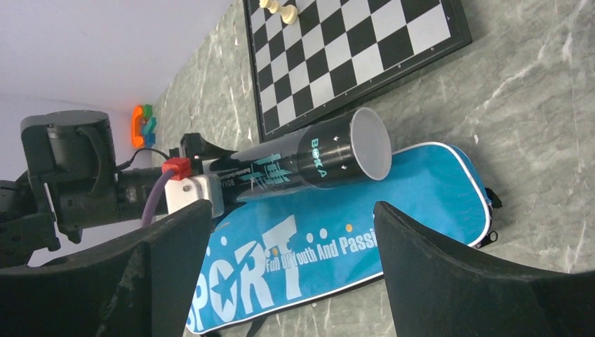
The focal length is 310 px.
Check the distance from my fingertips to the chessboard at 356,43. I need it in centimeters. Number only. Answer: 27.2
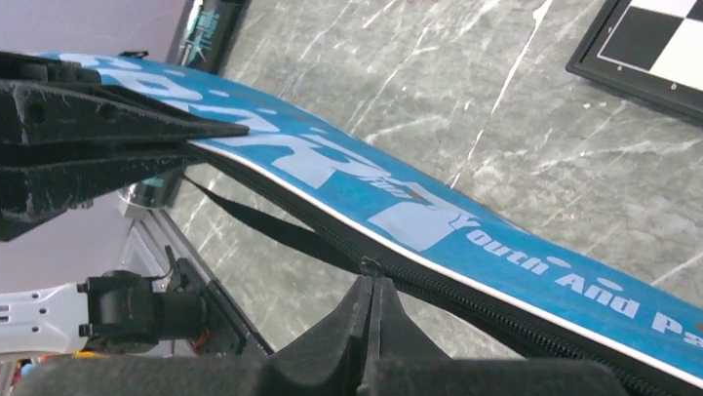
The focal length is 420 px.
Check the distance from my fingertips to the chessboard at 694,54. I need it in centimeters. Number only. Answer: 24.9
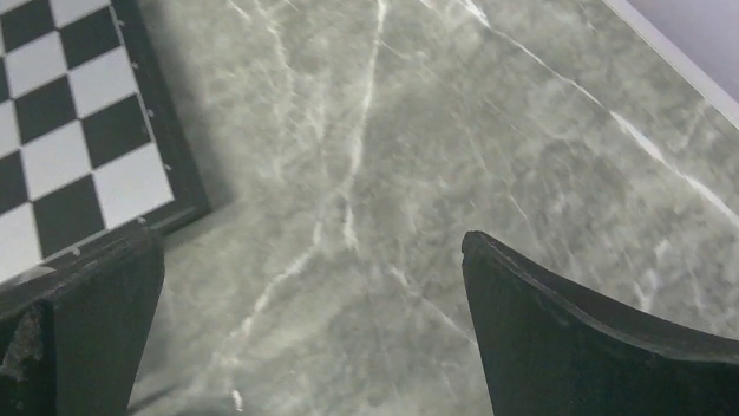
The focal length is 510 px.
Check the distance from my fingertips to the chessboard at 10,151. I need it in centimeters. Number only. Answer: 21.6
